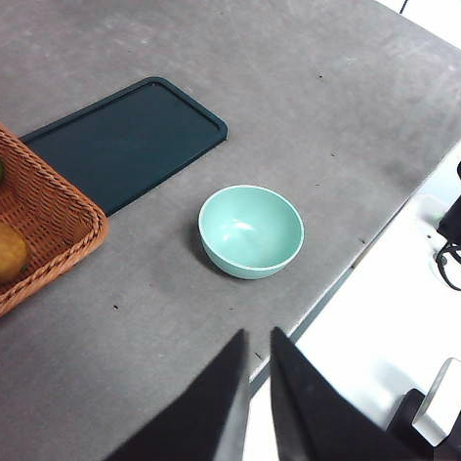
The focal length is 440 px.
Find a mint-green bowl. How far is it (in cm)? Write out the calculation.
Position in the image: (251, 231)
Edges: (203, 246), (299, 214)
Size in the image = √((299 - 203)² + (246 - 214)²) = 101 px
Actual size ≈ 12.3 cm
Distance from the camera = focal length · actual size / size in the image = 440 · 12.3 / 101 = 53.6 cm
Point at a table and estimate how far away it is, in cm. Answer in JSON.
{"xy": [351, 107], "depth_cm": 76.3}
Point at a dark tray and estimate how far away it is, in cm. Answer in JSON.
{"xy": [126, 142], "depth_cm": 60.4}
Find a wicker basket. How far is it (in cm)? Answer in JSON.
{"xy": [32, 210], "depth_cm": 49.9}
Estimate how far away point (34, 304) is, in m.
0.451
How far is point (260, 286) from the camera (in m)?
0.520
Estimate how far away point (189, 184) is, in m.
0.589
